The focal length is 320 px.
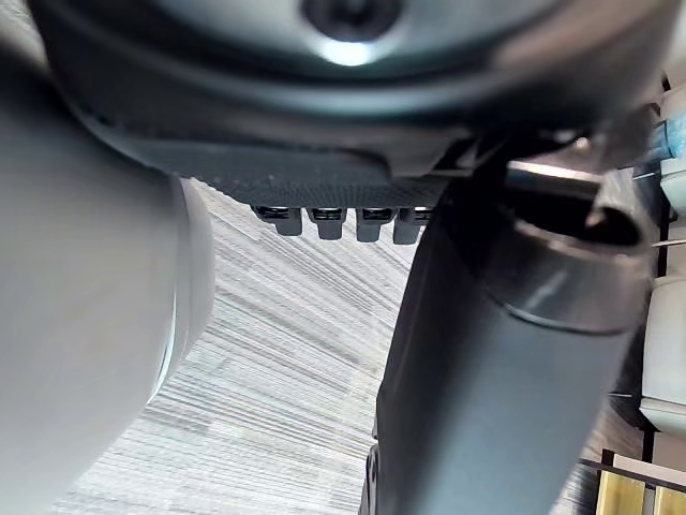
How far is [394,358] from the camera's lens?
0.071 meters

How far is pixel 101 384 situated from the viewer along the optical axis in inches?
4.20

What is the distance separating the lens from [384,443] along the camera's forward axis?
0.070 m

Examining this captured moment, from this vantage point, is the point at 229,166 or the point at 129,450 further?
the point at 129,450

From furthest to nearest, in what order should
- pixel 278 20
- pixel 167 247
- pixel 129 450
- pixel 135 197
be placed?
pixel 129 450 → pixel 167 247 → pixel 135 197 → pixel 278 20

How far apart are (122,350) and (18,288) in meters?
0.046

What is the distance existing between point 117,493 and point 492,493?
67.8cm

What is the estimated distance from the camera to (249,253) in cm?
62.4

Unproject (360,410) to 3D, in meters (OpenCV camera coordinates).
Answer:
(0.010, 0.326, 0.768)

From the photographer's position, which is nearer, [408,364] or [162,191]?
[408,364]

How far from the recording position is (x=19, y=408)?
0.262ft

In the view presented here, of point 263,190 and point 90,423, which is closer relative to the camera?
point 263,190

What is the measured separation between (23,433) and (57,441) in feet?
0.060

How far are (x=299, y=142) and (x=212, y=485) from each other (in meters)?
0.718

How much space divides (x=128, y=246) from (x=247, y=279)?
54.2 cm

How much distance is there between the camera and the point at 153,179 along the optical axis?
100mm

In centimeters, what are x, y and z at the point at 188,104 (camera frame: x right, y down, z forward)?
(-2.5, -2.5, 4.7)

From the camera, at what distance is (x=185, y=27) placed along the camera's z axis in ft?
0.123

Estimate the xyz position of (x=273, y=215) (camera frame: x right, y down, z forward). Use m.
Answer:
(-0.031, -0.022, 0.119)

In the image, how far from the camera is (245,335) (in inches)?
24.45

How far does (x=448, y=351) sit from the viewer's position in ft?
0.169

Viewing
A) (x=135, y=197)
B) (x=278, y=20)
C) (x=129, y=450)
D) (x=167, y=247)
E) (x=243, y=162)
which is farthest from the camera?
(x=129, y=450)
